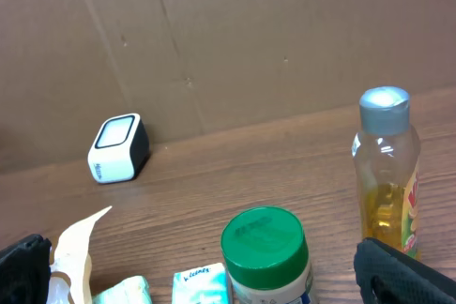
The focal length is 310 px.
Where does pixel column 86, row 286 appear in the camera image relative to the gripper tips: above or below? below
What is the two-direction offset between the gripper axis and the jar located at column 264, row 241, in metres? 0.040m to the right, then 0.094m down
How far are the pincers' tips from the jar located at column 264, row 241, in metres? approximately 0.148m
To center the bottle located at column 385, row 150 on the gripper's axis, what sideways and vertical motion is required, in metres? 0.122m to the right, then 0.023m down
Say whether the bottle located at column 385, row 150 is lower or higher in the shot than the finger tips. higher
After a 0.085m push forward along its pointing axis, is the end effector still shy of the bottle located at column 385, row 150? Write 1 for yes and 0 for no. 1
